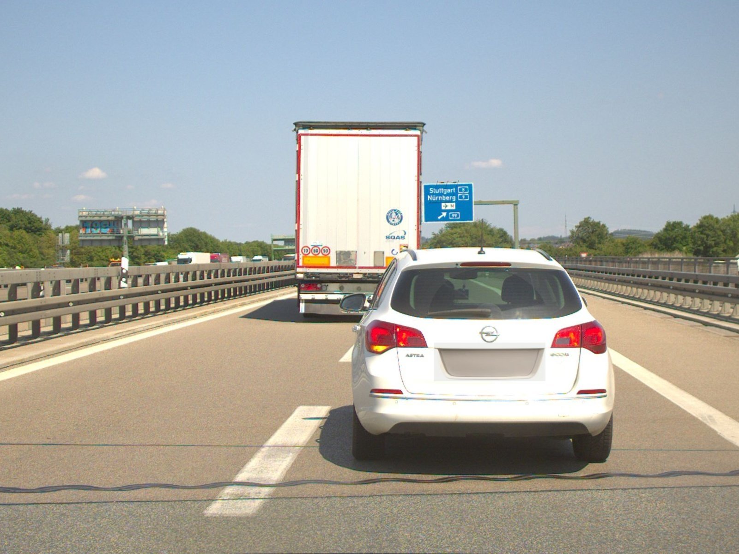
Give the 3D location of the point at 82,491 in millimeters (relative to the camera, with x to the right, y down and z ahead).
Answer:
(-1776, 1324, 9797)

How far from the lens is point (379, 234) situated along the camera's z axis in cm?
3147

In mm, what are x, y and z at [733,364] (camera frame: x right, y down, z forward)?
(4639, 1116, 20246)

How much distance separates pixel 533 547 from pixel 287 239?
919 inches

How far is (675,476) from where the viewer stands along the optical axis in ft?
34.0

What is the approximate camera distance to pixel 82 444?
475 inches

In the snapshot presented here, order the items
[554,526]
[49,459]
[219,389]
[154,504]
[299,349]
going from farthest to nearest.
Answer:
[299,349] > [219,389] > [49,459] > [154,504] > [554,526]

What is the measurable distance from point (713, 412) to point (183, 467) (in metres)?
5.87

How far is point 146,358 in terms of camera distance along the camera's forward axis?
21089 mm

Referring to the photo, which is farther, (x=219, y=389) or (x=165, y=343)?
(x=165, y=343)

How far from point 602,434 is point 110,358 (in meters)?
12.6

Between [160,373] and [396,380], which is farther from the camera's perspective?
[160,373]

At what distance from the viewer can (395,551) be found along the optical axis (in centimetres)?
783

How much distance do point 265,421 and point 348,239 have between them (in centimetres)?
1803

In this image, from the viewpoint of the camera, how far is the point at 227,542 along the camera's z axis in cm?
801

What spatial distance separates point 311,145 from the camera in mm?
31303

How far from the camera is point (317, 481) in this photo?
10079 millimetres

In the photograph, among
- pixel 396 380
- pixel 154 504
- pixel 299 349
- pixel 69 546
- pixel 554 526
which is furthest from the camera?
pixel 299 349

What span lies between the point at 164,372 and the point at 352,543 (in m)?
10.9

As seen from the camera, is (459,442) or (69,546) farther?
(459,442)

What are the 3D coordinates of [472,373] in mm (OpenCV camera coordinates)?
(621, 578, 9538)

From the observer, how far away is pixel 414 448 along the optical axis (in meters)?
9.50

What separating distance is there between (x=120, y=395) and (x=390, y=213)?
52.7 ft
